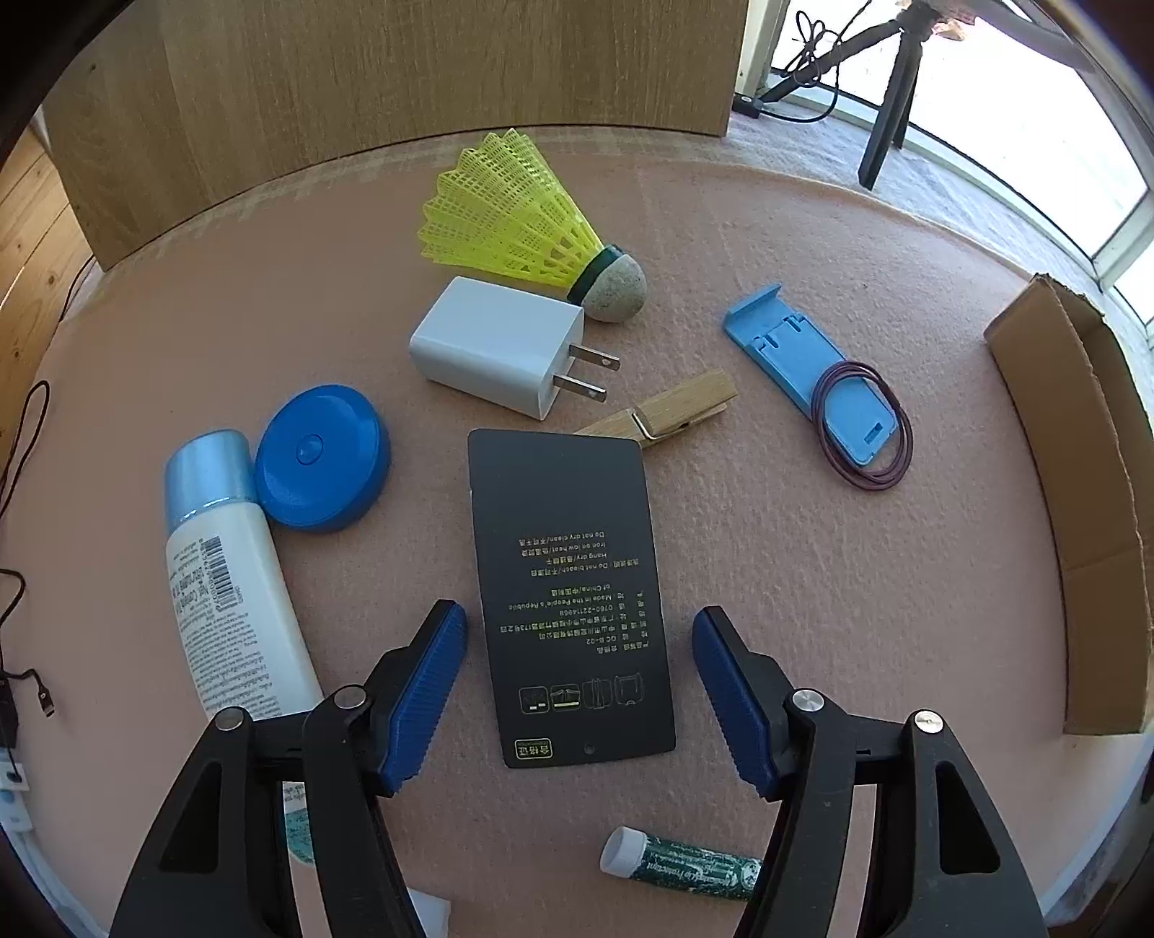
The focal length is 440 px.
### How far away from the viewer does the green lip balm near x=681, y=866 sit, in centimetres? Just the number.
8.6

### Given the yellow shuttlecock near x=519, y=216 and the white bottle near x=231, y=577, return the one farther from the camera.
yellow shuttlecock

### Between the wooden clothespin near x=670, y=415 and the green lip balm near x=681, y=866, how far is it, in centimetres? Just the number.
13.3

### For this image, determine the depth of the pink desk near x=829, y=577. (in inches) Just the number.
5.0

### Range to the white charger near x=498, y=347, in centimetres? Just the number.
12.4

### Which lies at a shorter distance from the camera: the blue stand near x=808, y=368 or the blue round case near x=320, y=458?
blue round case

